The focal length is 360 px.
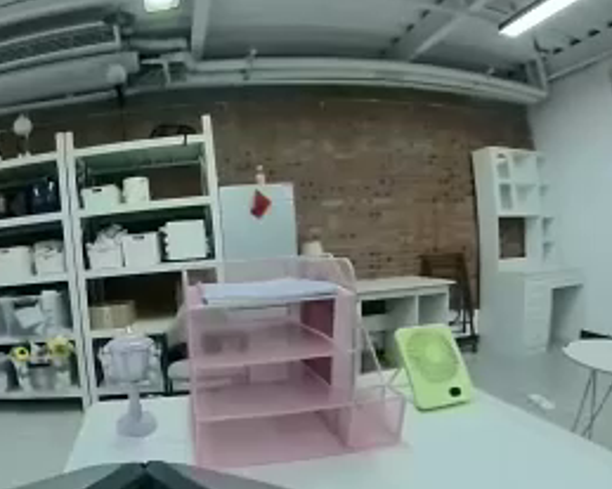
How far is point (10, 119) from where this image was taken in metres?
2.313

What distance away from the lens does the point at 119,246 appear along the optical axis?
7.054 feet

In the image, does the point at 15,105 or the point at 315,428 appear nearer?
the point at 315,428

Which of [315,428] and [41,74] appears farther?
[41,74]

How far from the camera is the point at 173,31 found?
2556 mm

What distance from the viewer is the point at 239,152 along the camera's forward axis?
3053 mm

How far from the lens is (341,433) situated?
545 mm

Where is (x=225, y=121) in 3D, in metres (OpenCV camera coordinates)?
(-0.629, -1.066, 3.018)

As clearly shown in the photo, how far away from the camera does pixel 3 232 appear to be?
210.9 centimetres

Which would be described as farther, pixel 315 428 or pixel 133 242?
pixel 133 242

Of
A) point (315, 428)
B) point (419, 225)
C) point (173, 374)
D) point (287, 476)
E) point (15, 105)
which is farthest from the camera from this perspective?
point (419, 225)

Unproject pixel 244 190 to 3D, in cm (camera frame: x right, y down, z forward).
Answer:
(-39.7, -37.1, 244.0)

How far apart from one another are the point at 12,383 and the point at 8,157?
194.6 cm

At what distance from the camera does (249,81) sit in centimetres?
293.0

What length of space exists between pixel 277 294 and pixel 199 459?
26.9cm

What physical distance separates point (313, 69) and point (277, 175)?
3.037ft

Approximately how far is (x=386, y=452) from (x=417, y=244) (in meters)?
3.242

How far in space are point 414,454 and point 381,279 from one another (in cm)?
288.0

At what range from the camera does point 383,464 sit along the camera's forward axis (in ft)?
1.609

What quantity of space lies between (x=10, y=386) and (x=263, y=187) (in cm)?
229.2

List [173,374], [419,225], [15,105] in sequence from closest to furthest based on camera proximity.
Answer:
[173,374]
[15,105]
[419,225]

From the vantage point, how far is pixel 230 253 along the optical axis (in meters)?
2.398

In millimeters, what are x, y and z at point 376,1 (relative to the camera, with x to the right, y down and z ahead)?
(675, -1855, 2739)
